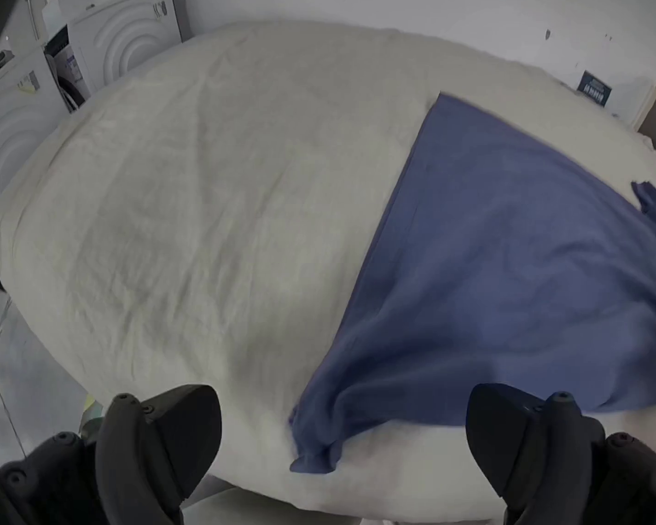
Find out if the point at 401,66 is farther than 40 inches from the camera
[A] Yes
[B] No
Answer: [B] No
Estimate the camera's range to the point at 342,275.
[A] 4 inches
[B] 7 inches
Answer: [B] 7 inches
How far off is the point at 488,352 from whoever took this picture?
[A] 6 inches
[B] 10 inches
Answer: [A] 6 inches
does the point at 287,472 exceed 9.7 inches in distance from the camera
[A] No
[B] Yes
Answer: [A] No
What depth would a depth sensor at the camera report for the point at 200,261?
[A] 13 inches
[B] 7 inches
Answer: [B] 7 inches
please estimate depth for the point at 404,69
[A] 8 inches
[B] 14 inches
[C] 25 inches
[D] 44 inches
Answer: [B] 14 inches
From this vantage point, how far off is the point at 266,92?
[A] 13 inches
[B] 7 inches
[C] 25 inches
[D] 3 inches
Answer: [A] 13 inches
